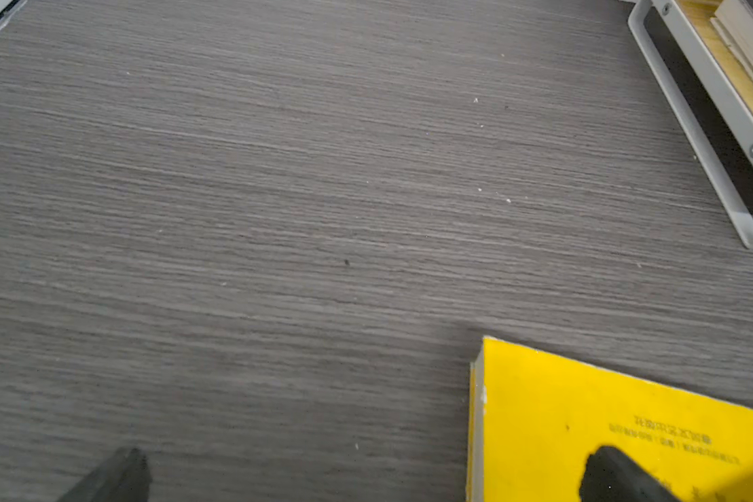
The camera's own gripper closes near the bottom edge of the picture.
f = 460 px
Along the approach vector, what's the offset from the TCP to the yellow book at (732, 458), in centimeters? A rough figure will do.

4

Does the yellow book at (732, 458) appear on the left or right relative to the tool tip?

right

